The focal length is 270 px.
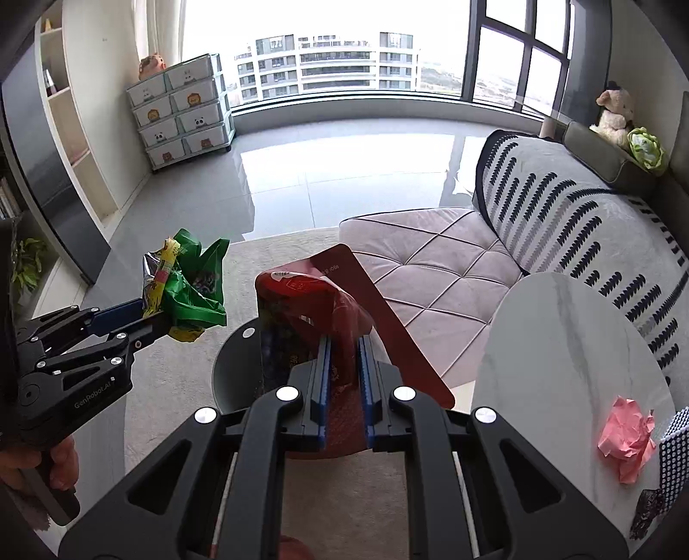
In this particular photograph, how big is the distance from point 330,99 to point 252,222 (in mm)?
1471

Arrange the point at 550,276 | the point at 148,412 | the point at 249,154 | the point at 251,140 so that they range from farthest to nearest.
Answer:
the point at 251,140
the point at 249,154
the point at 148,412
the point at 550,276

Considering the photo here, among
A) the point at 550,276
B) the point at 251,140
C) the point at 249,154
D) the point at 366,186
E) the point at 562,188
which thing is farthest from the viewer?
the point at 251,140

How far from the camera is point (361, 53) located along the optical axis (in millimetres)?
1730

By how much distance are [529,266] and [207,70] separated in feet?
6.457

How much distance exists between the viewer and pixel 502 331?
0.913 ft

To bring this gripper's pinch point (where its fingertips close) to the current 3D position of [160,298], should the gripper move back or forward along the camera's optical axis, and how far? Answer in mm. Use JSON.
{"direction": "forward", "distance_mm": 28}

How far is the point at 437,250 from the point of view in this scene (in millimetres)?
772

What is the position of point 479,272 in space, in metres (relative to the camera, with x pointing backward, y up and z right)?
(-0.717, 0.017, 0.400)

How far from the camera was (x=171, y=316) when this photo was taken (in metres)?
0.160

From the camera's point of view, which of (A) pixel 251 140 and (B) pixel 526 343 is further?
(A) pixel 251 140

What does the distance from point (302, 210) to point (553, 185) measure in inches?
37.59

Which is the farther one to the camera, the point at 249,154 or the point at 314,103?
the point at 314,103

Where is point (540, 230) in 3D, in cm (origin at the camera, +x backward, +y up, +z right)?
(-60.0, 13.6, 56.1)

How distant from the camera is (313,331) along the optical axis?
0.128 m

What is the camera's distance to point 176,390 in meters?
0.600

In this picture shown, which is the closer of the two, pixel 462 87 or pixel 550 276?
pixel 550 276

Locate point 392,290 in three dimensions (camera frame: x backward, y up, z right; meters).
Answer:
(-0.690, -0.035, 0.125)

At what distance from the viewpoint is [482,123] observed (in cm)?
212.2

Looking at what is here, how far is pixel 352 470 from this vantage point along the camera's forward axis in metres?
0.491

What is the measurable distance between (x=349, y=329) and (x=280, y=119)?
2247 millimetres

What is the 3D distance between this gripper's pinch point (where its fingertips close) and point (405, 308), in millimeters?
545

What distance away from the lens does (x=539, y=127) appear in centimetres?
213.4

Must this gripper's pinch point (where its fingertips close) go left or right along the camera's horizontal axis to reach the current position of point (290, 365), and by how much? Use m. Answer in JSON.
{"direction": "left", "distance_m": 0.031}

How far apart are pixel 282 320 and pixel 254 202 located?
1.169 m

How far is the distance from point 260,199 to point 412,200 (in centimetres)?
71.5

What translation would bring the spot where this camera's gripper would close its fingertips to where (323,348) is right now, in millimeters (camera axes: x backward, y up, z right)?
(24, 8, -10)
